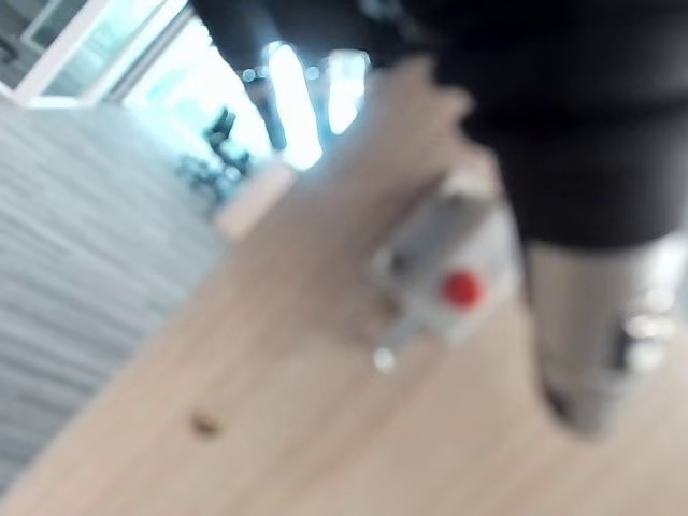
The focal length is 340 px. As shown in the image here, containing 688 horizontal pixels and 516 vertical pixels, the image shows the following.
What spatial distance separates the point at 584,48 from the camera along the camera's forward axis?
0.364 feet

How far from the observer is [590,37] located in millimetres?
109

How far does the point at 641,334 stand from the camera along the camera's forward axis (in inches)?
7.33

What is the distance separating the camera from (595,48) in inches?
4.33

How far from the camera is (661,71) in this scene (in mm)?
110

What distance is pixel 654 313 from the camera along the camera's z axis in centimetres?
18.1

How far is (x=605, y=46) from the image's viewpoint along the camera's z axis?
0.109 metres

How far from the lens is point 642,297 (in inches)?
6.84

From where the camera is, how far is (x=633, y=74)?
0.111 metres

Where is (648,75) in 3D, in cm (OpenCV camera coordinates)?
(9.9, -6.8, 11.1)
